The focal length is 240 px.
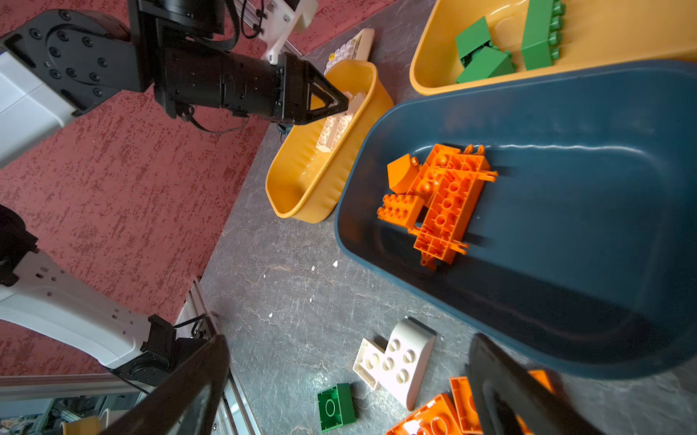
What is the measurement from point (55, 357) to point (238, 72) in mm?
845

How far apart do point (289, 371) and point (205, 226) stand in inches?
21.92

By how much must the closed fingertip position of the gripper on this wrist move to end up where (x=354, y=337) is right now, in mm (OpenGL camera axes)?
(12, -83, -187)

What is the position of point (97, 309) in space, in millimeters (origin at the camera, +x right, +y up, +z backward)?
(-341, -123, -335)

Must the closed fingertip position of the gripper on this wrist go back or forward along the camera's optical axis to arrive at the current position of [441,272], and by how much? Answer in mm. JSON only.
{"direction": "forward", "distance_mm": 139}

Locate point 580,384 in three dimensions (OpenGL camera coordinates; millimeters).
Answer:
(149, -101, -153)

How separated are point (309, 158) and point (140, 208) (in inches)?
19.58

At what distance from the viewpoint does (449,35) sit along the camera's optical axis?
28.8 centimetres

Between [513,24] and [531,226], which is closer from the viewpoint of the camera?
[531,226]

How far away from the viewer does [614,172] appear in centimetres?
17.2

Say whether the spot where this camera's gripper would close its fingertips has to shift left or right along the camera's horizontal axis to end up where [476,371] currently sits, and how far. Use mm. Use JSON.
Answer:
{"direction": "right", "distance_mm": 48}

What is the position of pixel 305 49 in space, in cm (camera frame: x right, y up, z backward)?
(-12.3, 48.5, -77.3)

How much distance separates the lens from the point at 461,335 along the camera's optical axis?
8.22 inches

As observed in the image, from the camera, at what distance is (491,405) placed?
0.08m

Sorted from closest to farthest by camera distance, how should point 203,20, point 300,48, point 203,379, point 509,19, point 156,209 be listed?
1. point 203,379
2. point 203,20
3. point 509,19
4. point 156,209
5. point 300,48

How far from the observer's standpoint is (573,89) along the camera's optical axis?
160mm

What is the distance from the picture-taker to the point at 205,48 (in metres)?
0.24

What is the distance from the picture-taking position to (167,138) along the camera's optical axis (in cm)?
64.7

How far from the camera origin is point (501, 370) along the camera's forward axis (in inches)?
3.10

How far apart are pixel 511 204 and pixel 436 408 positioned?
0.17 m

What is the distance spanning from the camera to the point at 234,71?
0.829ft

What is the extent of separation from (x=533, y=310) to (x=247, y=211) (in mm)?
611

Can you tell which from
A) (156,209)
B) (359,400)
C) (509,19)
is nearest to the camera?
(359,400)

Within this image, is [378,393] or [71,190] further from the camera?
[71,190]

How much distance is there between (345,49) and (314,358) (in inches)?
20.60

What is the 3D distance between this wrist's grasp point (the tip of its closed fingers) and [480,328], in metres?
0.09

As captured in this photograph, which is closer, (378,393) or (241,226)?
(378,393)
